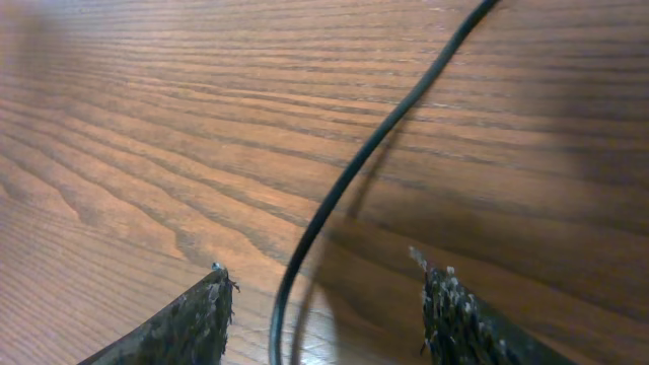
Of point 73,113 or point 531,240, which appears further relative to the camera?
point 73,113

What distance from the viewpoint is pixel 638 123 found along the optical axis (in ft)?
0.357

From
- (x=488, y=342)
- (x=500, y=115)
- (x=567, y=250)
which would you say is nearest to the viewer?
(x=488, y=342)

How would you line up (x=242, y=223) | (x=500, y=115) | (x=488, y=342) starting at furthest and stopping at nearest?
(x=242, y=223) → (x=500, y=115) → (x=488, y=342)

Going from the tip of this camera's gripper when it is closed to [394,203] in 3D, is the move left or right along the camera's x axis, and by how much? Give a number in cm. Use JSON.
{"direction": "right", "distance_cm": 2.9}

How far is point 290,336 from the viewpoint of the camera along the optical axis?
129 millimetres

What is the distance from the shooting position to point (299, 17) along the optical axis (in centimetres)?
18.1

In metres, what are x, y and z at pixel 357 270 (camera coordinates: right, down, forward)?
(0.014, 0.035, 0.127)

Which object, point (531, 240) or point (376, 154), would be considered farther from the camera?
point (376, 154)

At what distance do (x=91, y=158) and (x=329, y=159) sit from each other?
16.3 cm

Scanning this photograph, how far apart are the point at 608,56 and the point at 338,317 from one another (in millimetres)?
138

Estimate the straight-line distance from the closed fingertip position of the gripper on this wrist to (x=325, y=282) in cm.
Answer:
3.6

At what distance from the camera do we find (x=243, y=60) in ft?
0.612

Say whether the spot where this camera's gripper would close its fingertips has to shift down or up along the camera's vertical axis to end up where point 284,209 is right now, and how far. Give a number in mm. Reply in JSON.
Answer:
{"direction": "up", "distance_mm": 22}

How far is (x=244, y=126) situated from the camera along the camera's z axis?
0.171 m

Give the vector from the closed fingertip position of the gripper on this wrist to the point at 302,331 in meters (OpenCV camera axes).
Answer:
(-0.007, 0.024, 0.033)

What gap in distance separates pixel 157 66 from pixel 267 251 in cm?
15.3

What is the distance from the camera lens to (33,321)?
18.3cm

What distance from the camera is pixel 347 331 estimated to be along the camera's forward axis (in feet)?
0.399

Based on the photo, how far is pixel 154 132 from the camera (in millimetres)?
195

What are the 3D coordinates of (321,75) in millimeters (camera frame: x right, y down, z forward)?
(0, -52, 163)

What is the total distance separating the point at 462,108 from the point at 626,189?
0.192 feet

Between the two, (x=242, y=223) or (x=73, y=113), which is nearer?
(x=242, y=223)

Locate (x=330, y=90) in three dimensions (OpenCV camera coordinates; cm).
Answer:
(0.4, -4.3, 15.8)

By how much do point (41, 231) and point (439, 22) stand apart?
259 mm

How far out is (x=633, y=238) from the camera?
10.0 centimetres

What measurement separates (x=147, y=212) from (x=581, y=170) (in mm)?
195
